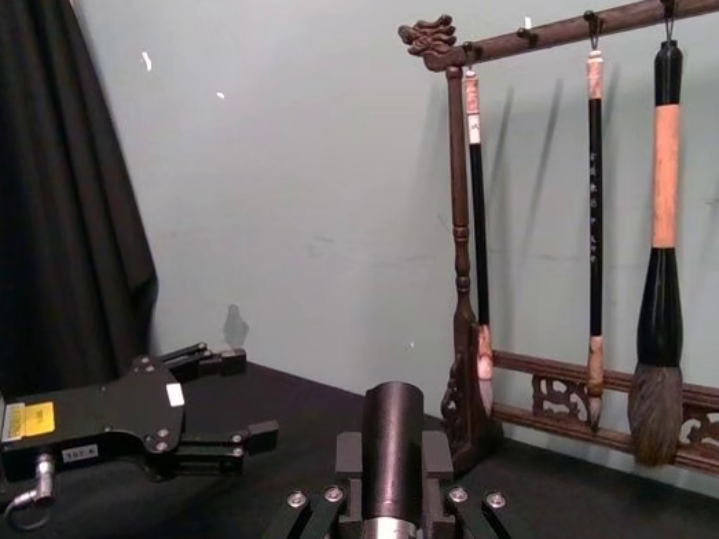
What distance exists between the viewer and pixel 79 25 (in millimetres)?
886

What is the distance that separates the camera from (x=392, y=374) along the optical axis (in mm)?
590

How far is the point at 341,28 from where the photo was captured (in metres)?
0.548

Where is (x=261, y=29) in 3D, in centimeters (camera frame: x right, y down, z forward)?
(-11.3, -27.8, 63.0)

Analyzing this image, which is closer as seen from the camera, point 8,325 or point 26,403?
point 26,403

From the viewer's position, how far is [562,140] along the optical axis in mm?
415

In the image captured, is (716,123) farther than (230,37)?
No

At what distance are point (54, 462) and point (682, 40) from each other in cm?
45.8

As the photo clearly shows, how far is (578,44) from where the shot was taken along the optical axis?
39.3 centimetres

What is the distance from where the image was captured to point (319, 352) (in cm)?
67.0

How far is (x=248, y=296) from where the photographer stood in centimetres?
75.4

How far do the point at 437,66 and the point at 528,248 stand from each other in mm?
165

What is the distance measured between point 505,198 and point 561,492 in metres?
0.239

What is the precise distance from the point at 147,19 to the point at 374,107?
450mm

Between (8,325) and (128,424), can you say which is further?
(8,325)

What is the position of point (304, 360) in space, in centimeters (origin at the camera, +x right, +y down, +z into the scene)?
(-7.0, 11.7, 69.3)

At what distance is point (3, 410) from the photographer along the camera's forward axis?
0.990 feet

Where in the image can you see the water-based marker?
[393, 476]
